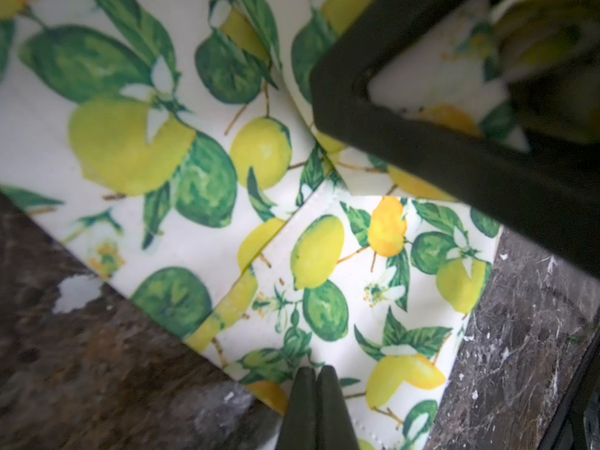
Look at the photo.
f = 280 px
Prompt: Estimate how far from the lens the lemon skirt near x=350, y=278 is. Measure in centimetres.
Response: 10.5 centimetres

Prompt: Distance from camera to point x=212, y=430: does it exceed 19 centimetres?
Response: No

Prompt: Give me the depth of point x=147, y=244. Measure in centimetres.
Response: 7.2 centimetres

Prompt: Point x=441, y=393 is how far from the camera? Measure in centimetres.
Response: 12.1 centimetres

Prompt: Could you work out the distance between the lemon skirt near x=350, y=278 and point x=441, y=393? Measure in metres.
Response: 0.068 metres

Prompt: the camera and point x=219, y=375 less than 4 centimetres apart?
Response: No

